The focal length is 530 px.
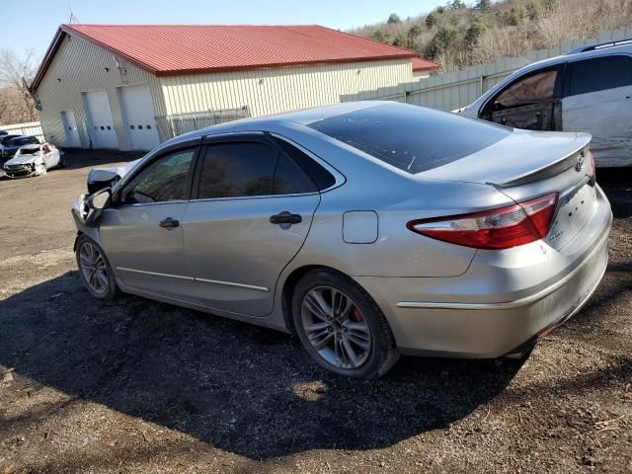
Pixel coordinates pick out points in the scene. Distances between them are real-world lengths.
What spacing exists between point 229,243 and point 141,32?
2684 cm

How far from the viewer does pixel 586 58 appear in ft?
20.7

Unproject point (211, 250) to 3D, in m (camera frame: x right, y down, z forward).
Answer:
(-0.72, 0.09, 3.67)

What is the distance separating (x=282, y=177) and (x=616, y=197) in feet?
15.3

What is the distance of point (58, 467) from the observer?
2.84m

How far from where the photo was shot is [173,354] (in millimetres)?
3945

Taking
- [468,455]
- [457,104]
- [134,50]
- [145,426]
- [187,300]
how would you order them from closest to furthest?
[468,455] → [145,426] → [187,300] → [457,104] → [134,50]

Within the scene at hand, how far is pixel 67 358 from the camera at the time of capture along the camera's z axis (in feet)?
13.4

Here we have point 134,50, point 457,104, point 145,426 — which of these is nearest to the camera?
point 145,426

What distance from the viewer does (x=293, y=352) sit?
3.71m

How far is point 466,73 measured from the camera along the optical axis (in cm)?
1279

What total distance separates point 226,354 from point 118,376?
2.48ft

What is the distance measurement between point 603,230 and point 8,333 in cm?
478

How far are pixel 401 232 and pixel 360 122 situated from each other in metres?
1.09

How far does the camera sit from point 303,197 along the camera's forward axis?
10.3 ft

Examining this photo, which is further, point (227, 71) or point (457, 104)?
point (227, 71)

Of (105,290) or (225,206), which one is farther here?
(105,290)

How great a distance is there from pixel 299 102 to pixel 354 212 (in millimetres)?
24937

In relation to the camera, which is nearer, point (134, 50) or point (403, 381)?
point (403, 381)

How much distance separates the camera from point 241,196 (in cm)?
352

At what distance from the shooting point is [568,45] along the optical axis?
11.5 meters

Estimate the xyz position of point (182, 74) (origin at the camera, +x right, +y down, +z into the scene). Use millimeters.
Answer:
(-5572, -6764, 22188)

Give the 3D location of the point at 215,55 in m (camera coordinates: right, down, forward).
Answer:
(-4.59, -8.30, 24.41)
